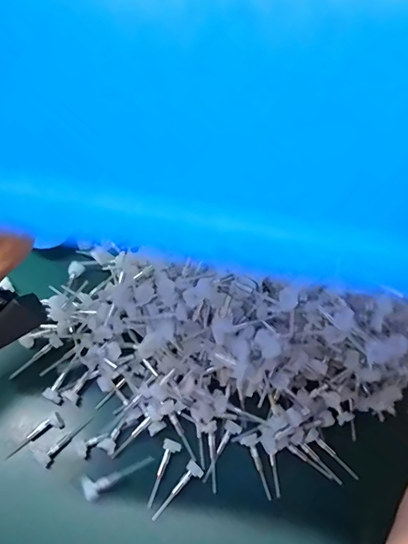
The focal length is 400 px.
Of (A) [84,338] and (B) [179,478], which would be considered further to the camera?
(A) [84,338]

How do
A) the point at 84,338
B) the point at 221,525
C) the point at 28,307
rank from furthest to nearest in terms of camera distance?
the point at 84,338 → the point at 221,525 → the point at 28,307

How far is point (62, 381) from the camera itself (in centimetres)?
41.4

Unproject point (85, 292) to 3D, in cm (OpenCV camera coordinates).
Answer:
(-14.1, 2.6, 46.5)

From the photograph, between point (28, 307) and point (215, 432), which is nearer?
point (28, 307)

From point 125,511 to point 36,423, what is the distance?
0.417 feet

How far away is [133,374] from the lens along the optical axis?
16.89 inches

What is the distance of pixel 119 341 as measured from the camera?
17.08 inches

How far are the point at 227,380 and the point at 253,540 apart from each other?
0.16 meters

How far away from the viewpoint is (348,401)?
0.44 meters

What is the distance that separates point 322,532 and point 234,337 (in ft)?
0.68

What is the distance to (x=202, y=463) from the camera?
1.296 feet

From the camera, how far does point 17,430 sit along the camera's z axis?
1.289ft

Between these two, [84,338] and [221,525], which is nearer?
[221,525]

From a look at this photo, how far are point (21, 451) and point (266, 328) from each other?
277mm

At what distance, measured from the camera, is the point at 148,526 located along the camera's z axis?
36.6cm

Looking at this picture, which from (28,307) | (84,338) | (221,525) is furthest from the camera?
(84,338)

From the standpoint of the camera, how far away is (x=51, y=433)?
0.40 m

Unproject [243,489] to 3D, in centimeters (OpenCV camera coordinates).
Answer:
(4.1, 22.6, 40.0)

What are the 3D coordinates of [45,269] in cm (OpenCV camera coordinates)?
(-20.2, -0.2, 49.7)

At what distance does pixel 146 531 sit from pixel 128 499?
0.112ft

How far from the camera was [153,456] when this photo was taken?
389mm

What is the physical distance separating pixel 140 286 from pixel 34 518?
0.810 ft
